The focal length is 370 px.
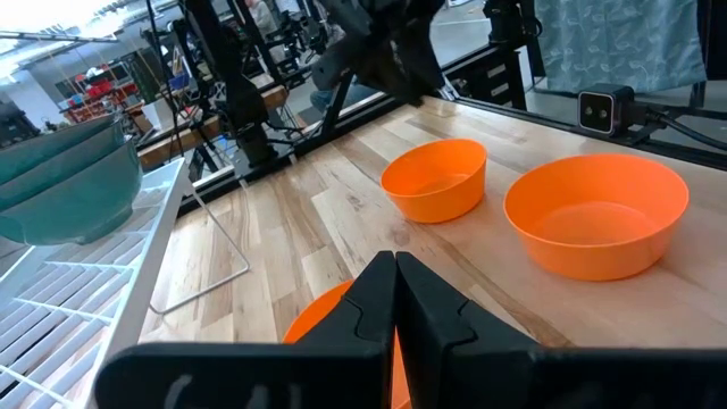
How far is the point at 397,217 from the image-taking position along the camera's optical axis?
43.6 cm

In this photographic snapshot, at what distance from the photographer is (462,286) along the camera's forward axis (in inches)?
12.31

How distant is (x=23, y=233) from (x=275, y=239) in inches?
11.07

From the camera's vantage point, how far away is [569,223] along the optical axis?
1.061 feet

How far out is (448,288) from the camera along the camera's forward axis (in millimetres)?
81

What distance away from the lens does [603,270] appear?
254mm

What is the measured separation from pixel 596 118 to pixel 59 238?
515 mm

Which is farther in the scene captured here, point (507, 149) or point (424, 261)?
point (507, 149)

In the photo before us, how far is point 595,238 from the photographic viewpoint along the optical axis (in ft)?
0.978

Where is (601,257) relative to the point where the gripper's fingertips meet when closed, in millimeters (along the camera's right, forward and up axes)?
(147, 135, -14)

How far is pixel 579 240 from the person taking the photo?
0.996 ft

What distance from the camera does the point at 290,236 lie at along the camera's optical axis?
0.493 m

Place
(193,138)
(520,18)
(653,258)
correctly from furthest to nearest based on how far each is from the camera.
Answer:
1. (193,138)
2. (520,18)
3. (653,258)

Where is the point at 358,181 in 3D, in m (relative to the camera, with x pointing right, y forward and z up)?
(-0.012, 0.561, 0.040)

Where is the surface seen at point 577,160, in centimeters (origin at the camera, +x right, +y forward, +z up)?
(18.7, 32.4, 4.2)

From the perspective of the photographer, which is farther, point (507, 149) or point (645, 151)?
point (507, 149)

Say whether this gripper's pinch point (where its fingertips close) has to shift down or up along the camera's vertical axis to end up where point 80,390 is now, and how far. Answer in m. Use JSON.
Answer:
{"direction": "down", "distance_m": 0.050}

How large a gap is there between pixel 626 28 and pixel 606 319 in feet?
7.323

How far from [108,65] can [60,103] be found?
53.8cm

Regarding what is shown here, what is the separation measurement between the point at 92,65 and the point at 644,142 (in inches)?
161.15

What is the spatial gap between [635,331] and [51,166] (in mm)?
391

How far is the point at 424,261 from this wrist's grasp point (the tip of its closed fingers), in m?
0.254

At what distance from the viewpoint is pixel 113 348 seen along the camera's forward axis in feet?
0.468

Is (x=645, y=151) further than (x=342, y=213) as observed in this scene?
No

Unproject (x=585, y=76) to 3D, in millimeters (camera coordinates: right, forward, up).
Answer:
(1306, 2172, 781)

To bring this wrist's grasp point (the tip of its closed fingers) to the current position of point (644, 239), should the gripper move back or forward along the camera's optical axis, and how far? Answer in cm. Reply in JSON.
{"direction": "forward", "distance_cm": 12.4}

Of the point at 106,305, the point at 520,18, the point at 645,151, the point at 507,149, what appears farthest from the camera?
the point at 520,18
